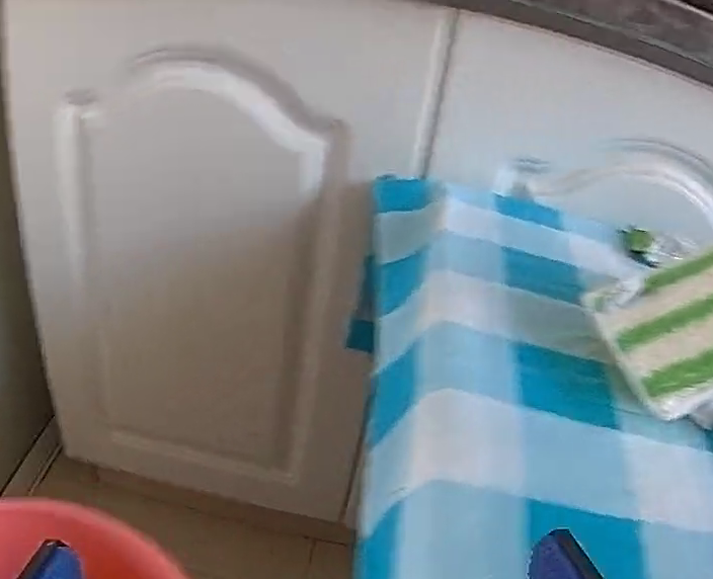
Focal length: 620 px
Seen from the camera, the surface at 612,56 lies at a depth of forty-four centimetres.
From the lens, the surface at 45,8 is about forty-seven centimetres away.
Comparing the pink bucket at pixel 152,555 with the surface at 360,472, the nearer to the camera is the pink bucket at pixel 152,555.
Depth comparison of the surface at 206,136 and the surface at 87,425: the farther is the surface at 87,425.
